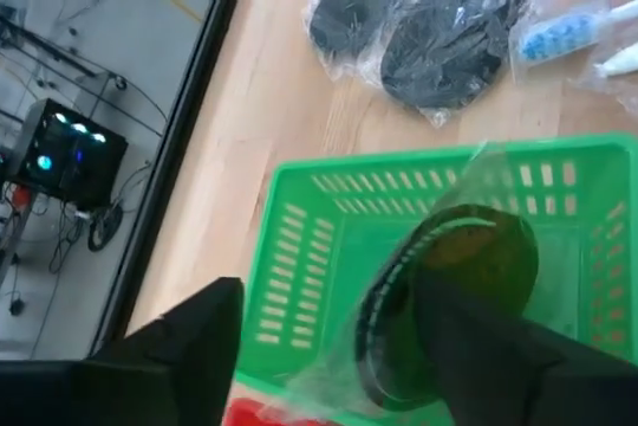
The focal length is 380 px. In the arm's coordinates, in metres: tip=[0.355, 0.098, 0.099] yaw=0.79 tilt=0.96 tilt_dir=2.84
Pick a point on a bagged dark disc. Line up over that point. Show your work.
Bagged dark disc: at (505, 263)
Where the gripper would land: (430, 335)
Error right in the picture ≈ 0.042 m
Error up in the picture ≈ 0.011 m
Picture right, in the arm's axes = (cos(yaw), sin(yaw)) = (cos(0.79), sin(0.79)) = (0.704, 0.710)
Picture up, in the arm's axes = (-sin(yaw), cos(yaw)) = (-0.710, 0.704)
Move = error right · picture right + error up · picture up = 0.042 · (0.704, 0.710) + 0.011 · (-0.710, 0.704) = (0.022, 0.038) m
New position = tip + move = (0.355, 0.098) + (0.022, 0.038) = (0.377, 0.136) m
Distance to move = √(0.022² + 0.038²) = 0.044 m
Lined up before moving (within 0.02 m)? 0.044 ≥ 0.02, so no
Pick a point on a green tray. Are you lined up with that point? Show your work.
Green tray: at (324, 253)
Where the gripper would land: (430, 335)
Error right in the picture ≈ -0.052 m
Error up in the picture ≈ 0.050 m
Picture right, in the arm's axes = (cos(yaw), sin(yaw)) = (cos(0.79), sin(0.79)) = (0.704, 0.710)
Picture up, in the arm's axes = (-sin(yaw), cos(yaw)) = (-0.710, 0.704)
Move = error right · picture right + error up · picture up = -0.052 · (0.704, 0.710) + 0.050 · (-0.710, 0.704) = (-0.072, -0.002) m
New position = tip + move = (0.355, 0.098) + (-0.072, -0.002) = (0.283, 0.096) m
Distance to move = √((-0.072)² + (-0.002)²) = 0.072 m
Lined up (within 0.02 m)? 0.072 ≥ 0.02, so no
